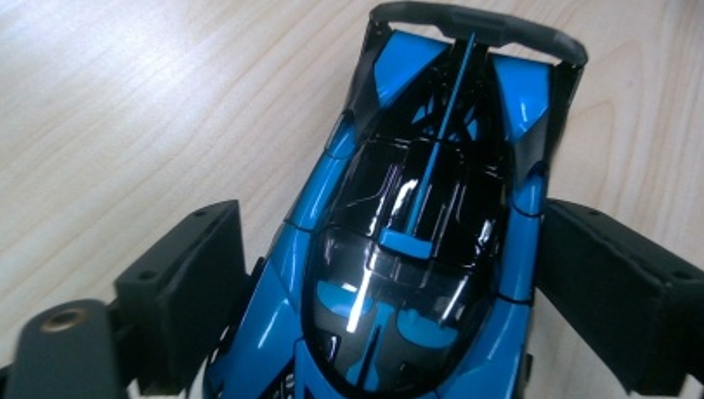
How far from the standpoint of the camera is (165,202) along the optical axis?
0.128m

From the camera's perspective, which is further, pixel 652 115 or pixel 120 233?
pixel 652 115

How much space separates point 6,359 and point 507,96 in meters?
0.146

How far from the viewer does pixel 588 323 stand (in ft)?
0.249

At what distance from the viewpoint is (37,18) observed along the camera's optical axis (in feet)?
0.574

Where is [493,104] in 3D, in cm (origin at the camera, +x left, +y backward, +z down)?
(-3.4, -9.0, -2.3)

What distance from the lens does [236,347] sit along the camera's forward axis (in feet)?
0.246

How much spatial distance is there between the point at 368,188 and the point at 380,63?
0.034 meters

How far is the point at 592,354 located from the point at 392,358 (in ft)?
0.220

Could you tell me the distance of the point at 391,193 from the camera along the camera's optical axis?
0.085 m

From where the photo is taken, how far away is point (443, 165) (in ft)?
0.281

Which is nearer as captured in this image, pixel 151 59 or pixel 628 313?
pixel 628 313

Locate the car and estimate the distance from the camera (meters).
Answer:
(417, 248), 0.080 meters

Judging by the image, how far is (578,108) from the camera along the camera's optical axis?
0.146 metres

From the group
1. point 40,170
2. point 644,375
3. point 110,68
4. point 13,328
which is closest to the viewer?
point 644,375

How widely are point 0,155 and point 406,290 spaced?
0.515 feet

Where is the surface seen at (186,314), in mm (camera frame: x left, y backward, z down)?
(30, -67, 21)

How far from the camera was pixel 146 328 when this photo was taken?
63 mm
